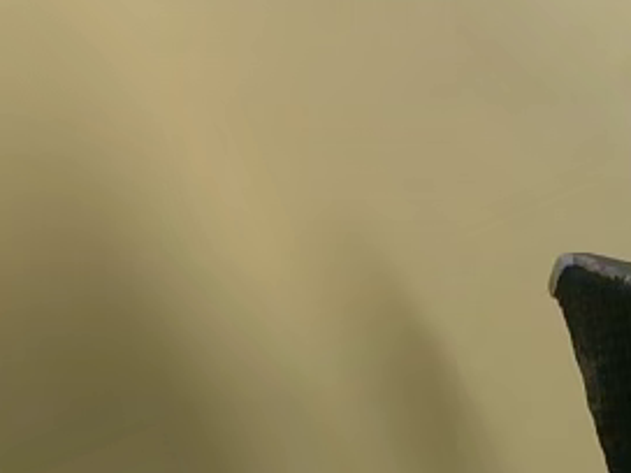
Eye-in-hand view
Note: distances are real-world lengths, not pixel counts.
The segment joining point [223, 330] and point [61, 200] has a length of 0.031 m.
The segment joining point [63, 107] and point [66, 140] has a length of 0.006 m.
The segment joining point [131, 158] and point [390, 395] has a length of 0.053 m.
The depth of point [223, 330] is 0.135 m.
The camera sees point [390, 395] at a depth of 0.140 m.
